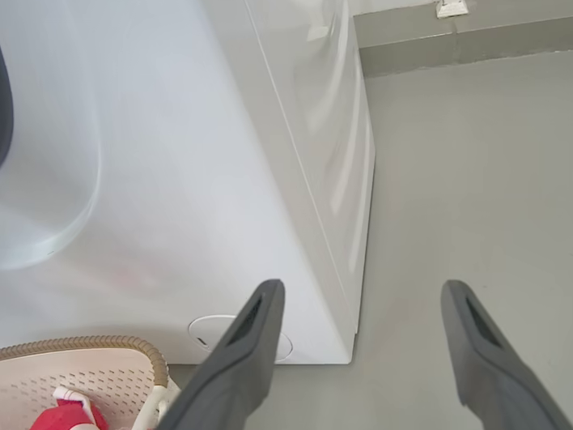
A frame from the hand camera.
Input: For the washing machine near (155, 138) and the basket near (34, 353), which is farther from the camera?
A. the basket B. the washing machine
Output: A
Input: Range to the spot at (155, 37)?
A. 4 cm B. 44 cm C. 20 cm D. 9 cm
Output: C
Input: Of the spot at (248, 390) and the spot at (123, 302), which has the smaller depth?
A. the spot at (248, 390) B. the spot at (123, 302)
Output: A
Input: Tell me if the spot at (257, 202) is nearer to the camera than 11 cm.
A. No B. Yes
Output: A
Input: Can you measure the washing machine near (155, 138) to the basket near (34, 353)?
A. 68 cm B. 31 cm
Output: B
